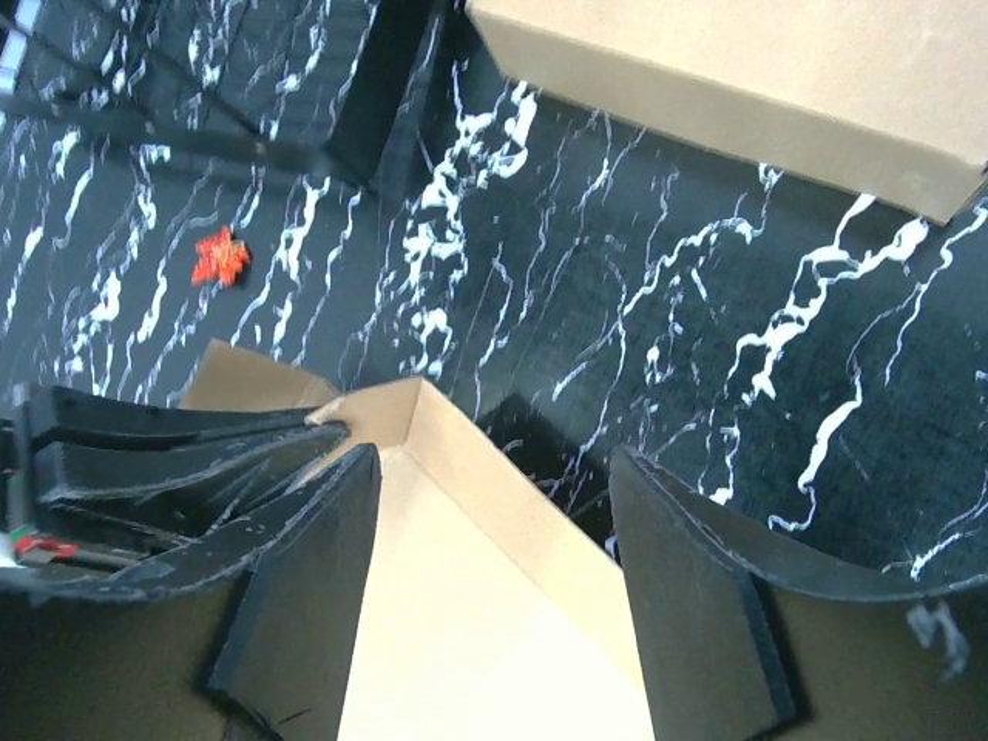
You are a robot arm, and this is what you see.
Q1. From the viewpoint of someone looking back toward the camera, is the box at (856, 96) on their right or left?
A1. left

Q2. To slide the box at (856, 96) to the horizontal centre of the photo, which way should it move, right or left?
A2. left

